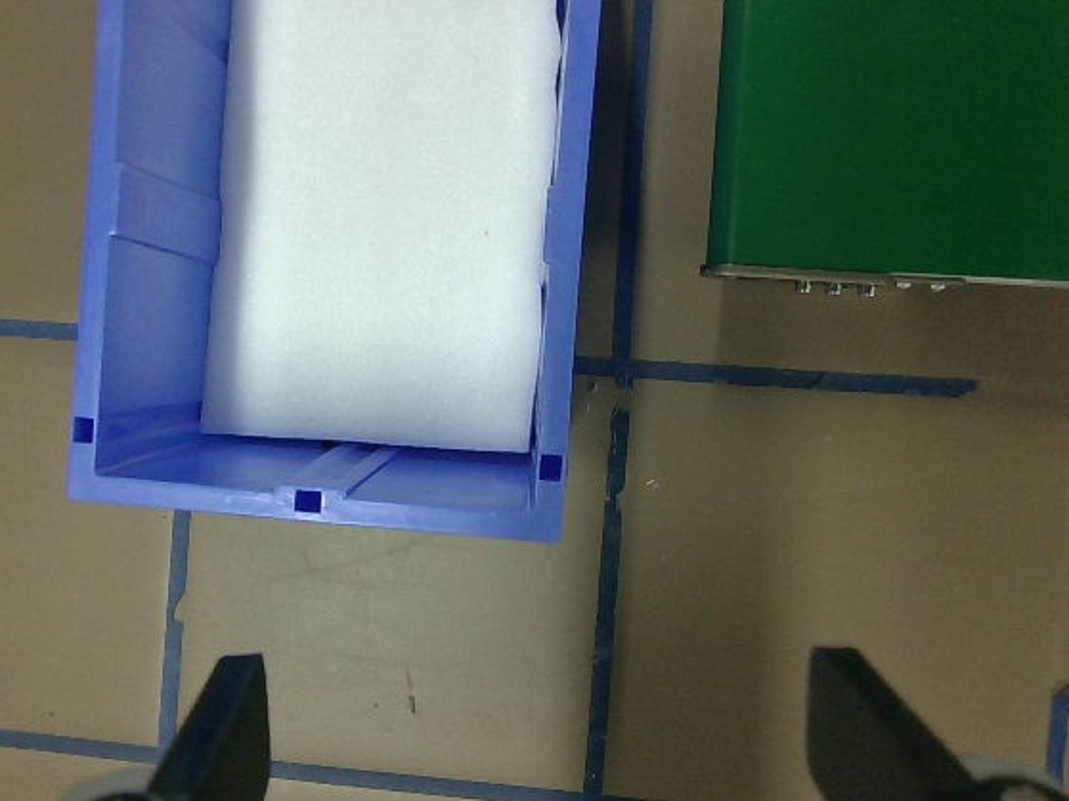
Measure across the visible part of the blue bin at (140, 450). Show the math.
Physical size ≈ 20.0 cm
Opposite edges: (90, 185), (582, 219)
Size in pixels = sqrt((582 - 90)^2 + (219 - 185)^2) = 493 px
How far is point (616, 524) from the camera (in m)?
0.48
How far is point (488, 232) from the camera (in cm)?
45.4
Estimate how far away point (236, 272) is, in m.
0.46
